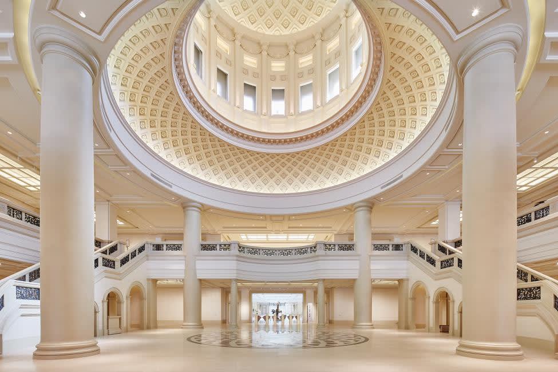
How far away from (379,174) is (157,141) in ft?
32.4

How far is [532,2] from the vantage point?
7199 mm

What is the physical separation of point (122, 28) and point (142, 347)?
7416 millimetres

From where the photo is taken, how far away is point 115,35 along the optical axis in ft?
24.6

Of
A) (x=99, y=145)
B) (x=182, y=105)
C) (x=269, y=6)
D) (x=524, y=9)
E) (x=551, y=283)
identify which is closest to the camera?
(x=524, y=9)

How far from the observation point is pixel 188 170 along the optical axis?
18.5m

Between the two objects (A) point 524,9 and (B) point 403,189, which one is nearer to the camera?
(A) point 524,9

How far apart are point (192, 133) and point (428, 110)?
10005mm

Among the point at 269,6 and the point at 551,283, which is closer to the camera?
the point at 551,283

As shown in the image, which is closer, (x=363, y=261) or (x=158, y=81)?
(x=158, y=81)

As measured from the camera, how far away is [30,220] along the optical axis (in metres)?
13.9

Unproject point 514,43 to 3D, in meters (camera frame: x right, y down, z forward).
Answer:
(4.36, -2.63, 7.17)

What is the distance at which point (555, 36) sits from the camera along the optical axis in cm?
759

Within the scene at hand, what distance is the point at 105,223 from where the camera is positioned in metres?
18.9

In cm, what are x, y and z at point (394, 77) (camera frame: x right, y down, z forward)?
(434, -407, 1455)

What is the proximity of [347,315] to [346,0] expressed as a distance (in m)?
18.1

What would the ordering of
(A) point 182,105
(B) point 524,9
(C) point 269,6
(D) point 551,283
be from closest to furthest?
(B) point 524,9, (D) point 551,283, (A) point 182,105, (C) point 269,6

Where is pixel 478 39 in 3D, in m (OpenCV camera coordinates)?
(3.80, -2.79, 7.37)

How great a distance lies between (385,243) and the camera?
19.3 meters

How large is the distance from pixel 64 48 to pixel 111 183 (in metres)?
10.3

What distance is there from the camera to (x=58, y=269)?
6.76 metres

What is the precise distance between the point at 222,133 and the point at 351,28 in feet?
25.4

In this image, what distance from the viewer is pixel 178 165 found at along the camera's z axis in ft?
59.1
